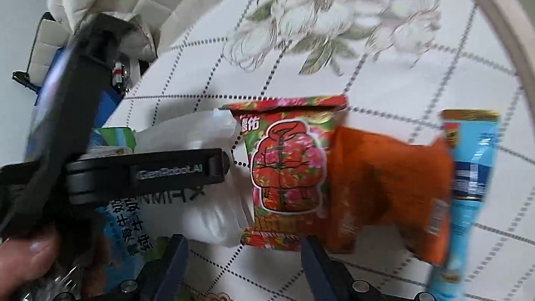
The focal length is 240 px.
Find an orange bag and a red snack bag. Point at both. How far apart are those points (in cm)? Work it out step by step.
Orange bag: at (383, 180), depth ≈ 9.8 cm
Red snack bag: at (287, 135), depth ≈ 13.5 cm
Difference in the image plane ≈ 4.8 cm
Depth difference = 13.5 − 9.8 = 3.7 cm
Straight-line distance = √(difference in the image plane² + depth difference²) = √(4.8² + 3.7²) = 6.1 cm
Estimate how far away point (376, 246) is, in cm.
14.5
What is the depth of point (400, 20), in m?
0.108
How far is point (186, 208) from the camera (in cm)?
17.3
